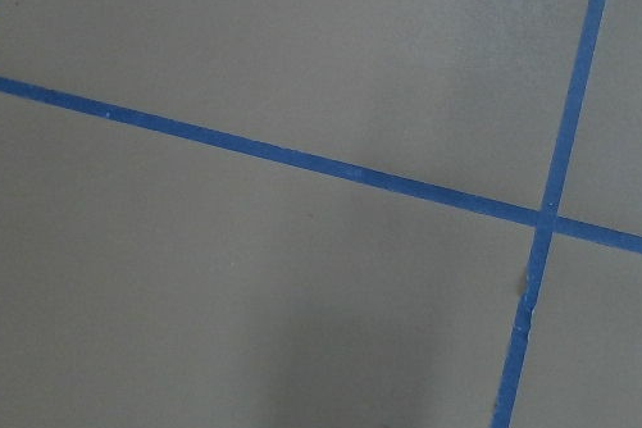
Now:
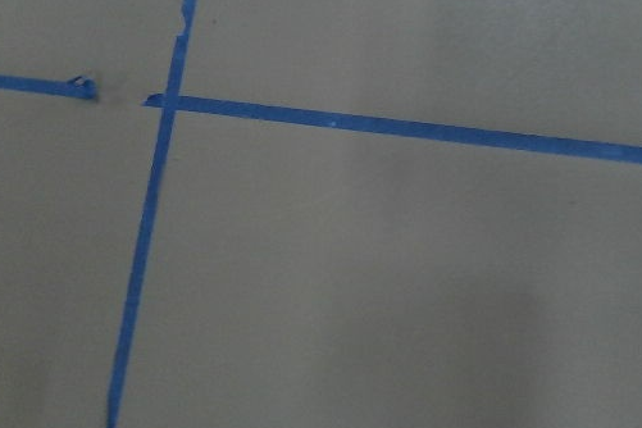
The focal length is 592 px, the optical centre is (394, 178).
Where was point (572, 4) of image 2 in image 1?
[343, 35]
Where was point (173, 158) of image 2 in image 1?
out of view
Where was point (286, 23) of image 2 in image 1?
[83, 15]
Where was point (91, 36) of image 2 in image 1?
out of view
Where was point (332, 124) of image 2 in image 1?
[107, 115]
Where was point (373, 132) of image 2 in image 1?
[143, 127]
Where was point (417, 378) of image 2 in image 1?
[140, 365]
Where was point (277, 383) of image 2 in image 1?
[7, 356]
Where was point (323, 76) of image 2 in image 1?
[108, 68]
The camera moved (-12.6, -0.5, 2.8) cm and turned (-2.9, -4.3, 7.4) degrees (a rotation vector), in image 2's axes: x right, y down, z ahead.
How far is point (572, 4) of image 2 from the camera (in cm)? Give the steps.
Match in image 1: (343, 35)
Lens distortion: small
Without the rotation = (343, 35) rotated by (2.9, 4.3, -7.4) degrees = (367, 9)
Shift in x = 367 - 572 = -205 px
Pixels from centre = 367 - 394 = -27 px
Depth = (focal length × move right - pixels from centre × move ahead) / shift = (592 × (-12.6) - (-27) × 2.8) / (-205) = (-7459.2 - (-75.6)) / (-205) = -7383.6 / (-205) = 36.0 cm
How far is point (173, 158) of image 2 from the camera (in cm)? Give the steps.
Match in image 1: out of view, so can't triangulate
Depth ≈ 39.0 cm
